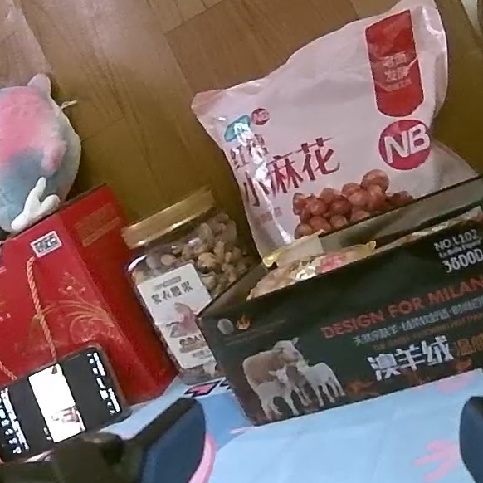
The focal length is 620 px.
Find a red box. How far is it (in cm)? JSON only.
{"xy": [53, 290], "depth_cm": 53.6}
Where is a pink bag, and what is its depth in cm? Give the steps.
Location: (325, 143)
Edge pixels: (237, 181), (446, 82)
Size in the image = √((446 - 237)² + (181 - 82)²) = 231 px
Actual size ≈ 19.8 cm
Distance from the camera = focal length × actual size / size in the image = 620 × 19.8 / 231 = 53.1 cm
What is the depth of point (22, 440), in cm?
53.8
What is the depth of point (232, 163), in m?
0.542
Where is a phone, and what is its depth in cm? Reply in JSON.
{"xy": [66, 398], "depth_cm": 53.8}
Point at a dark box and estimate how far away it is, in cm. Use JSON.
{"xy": [440, 304], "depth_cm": 34.0}
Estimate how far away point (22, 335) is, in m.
0.562
